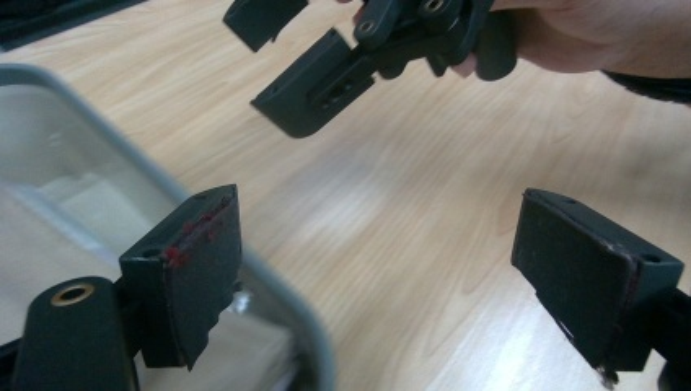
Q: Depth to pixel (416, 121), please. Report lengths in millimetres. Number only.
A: 331
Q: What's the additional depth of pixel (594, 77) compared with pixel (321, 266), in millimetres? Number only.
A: 157
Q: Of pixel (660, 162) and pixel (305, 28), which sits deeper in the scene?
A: pixel (305, 28)
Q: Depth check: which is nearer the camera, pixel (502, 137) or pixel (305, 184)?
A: pixel (305, 184)
